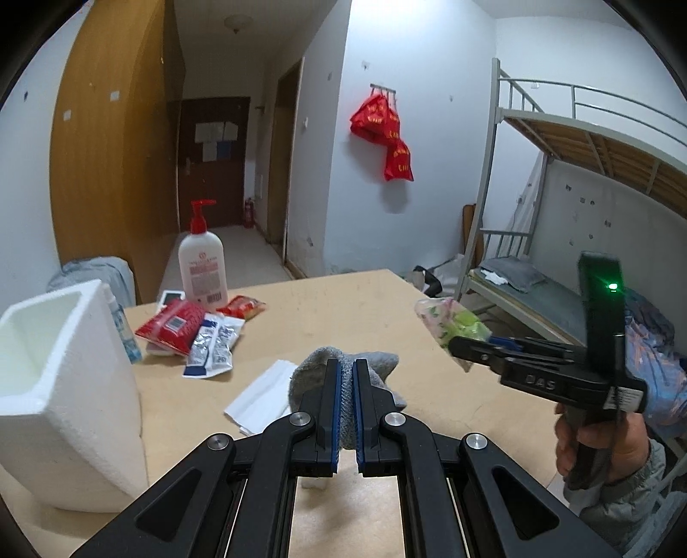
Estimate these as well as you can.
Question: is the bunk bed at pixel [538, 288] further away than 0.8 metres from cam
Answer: Yes

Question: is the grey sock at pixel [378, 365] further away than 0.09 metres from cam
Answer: Yes

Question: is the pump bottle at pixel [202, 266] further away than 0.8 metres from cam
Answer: No

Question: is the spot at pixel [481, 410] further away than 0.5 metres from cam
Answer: No

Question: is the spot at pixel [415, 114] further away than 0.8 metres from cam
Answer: Yes

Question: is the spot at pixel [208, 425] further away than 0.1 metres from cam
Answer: Yes

